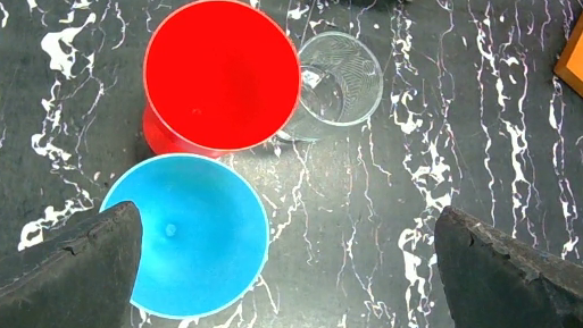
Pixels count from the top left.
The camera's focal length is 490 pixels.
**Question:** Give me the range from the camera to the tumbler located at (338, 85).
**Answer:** 41.0 centimetres.

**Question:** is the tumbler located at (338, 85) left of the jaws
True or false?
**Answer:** False.

